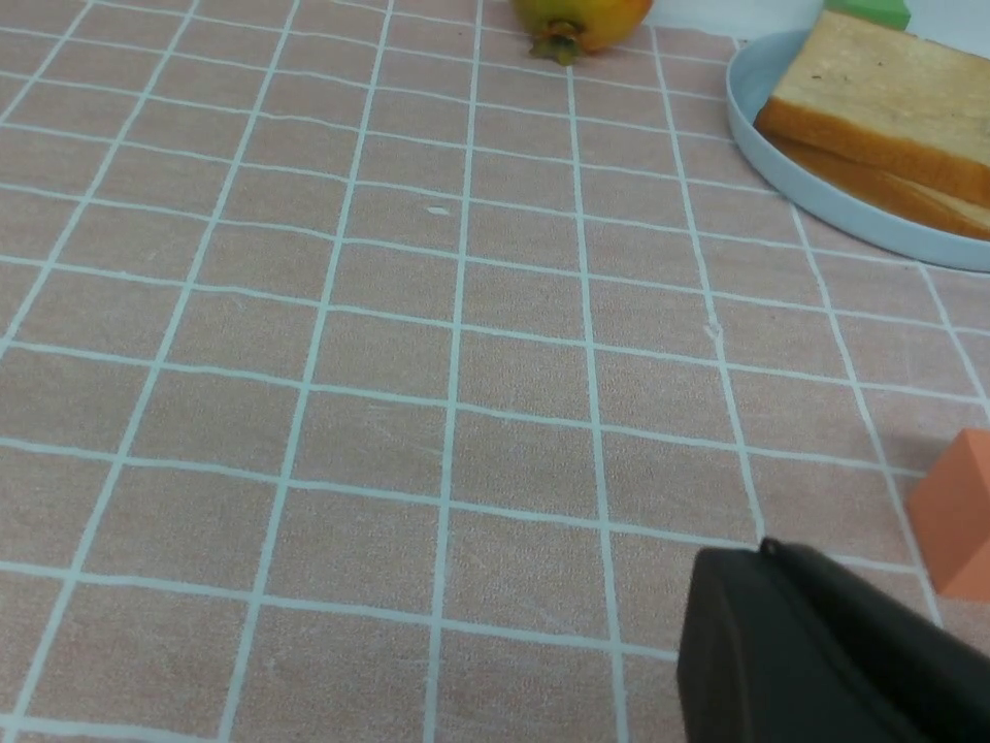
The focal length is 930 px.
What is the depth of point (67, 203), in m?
0.37
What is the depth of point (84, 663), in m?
0.23
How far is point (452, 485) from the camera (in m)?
0.29
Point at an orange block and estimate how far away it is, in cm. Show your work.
Location: (984, 516)
Endpoints: (978, 429), (978, 601)
Size in the image = 601 - 429 = 172 px
Actual size: about 5.0 cm
Depth = focal length * actual size / size in the image = 930 * 5.0 / 172 = 27.0 cm
